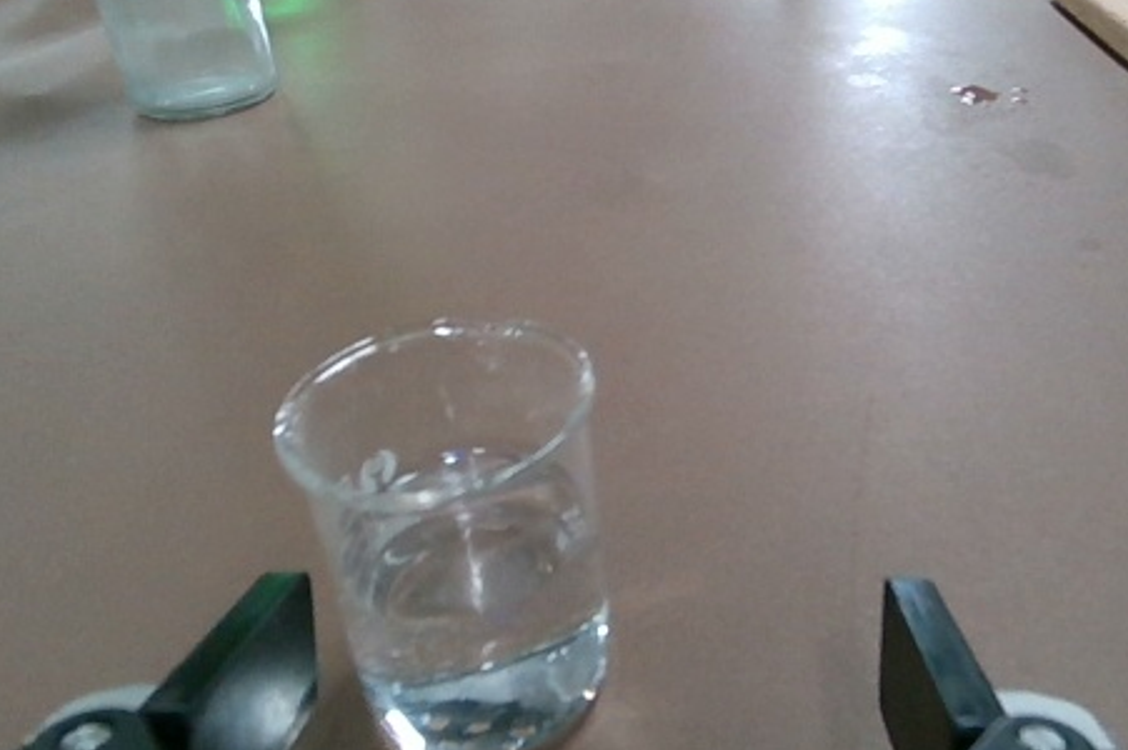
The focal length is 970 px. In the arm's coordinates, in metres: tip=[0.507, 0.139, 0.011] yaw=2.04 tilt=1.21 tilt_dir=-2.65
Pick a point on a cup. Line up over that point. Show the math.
Cup: pixel (433, 443)
Spot straight below the gripper: (613, 639)
Offset right in the image ≈ -0.032 m
Offset up in the image ≈ 0.027 m
Image right, in the arm's axes = (cos(yaw), sin(yaw)) = (cos(2.04), sin(2.04)) = (-0.452, 0.892)
Image up, in the arm's axes = (-sin(yaw), cos(yaw)) = (-0.892, -0.452)
Move = offset right · image right + offset up · image up = -0.032 · (-0.452, 0.892) + 0.027 · (-0.892, -0.452) = (-0.010, -0.041) m
New position = tip + move = (0.507, 0.139) + (-0.010, -0.041) = (0.497, 0.098) m
Length of the move = √((-0.010)² + (-0.041)²) = 0.042 m
Lined up already (within 0.02 m)? 0.042 ≥ 0.02, so no
